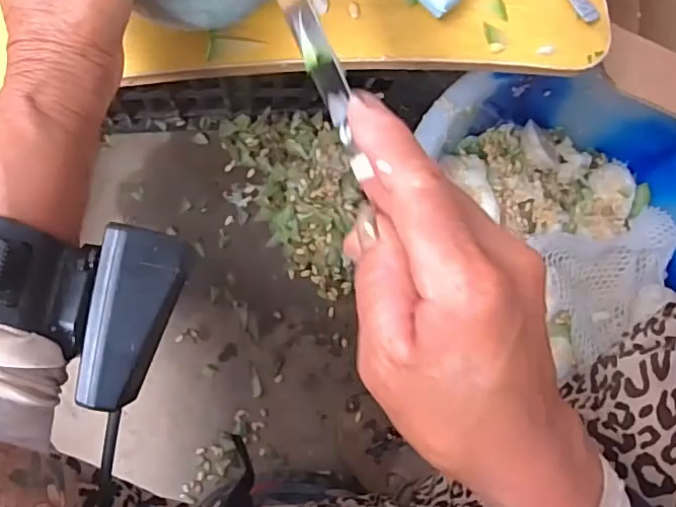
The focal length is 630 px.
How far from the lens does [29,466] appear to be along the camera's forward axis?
0.631 ft

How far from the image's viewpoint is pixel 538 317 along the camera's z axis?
0.203m

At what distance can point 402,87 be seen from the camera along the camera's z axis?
20.41 inches

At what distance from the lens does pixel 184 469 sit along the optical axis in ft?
1.943

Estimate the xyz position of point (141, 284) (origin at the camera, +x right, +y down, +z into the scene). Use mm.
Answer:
(-70, 10, 214)

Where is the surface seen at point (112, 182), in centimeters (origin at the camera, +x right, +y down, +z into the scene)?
(-22.5, -7.6, 59.8)

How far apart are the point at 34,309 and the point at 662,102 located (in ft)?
1.561

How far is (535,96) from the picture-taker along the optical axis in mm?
569

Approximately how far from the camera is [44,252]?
0.202 meters

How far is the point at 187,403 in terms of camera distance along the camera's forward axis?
0.596m

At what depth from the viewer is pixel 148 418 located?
22.94 inches

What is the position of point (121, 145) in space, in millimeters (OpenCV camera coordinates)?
(-217, -114, 605)

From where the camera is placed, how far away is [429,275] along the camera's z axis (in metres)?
0.190
